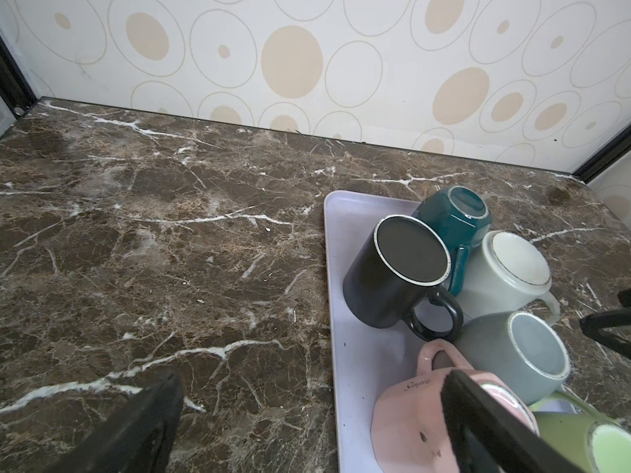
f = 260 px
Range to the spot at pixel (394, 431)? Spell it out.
two hundred twelve millimetres

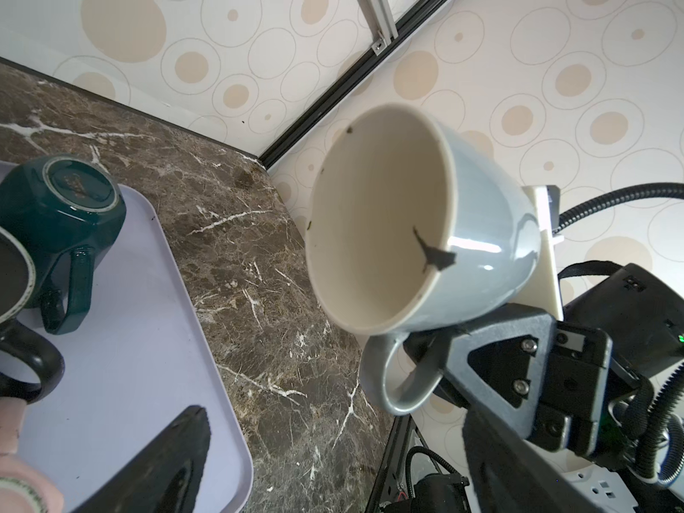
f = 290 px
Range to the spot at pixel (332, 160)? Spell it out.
one hundred twenty-eight millimetres

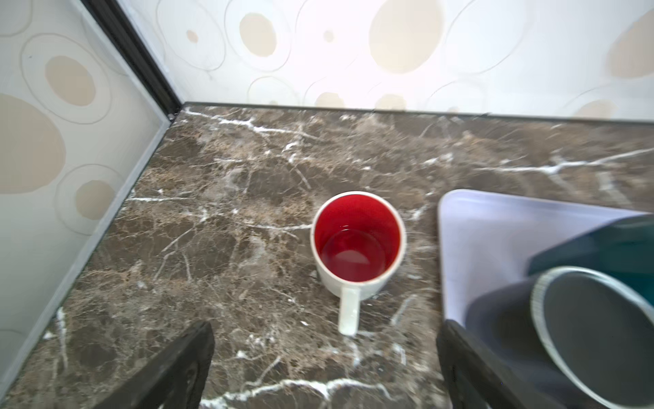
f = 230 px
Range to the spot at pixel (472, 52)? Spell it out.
three hundred forty-three millimetres

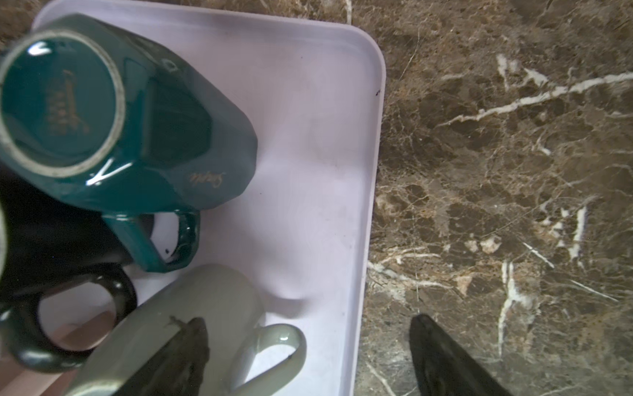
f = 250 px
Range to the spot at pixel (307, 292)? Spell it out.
one hundred ninety-six millimetres

